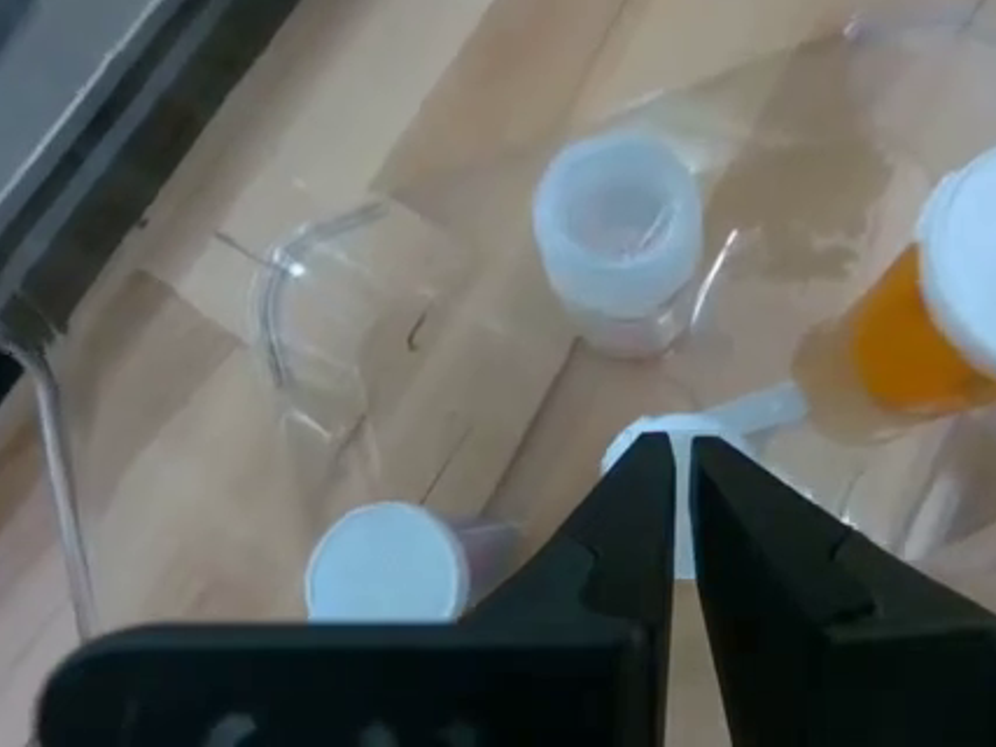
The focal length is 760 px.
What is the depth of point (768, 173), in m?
0.213
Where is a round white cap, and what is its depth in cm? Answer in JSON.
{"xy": [386, 568], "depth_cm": 12.8}
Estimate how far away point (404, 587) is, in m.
0.127
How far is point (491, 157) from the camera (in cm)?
22.0
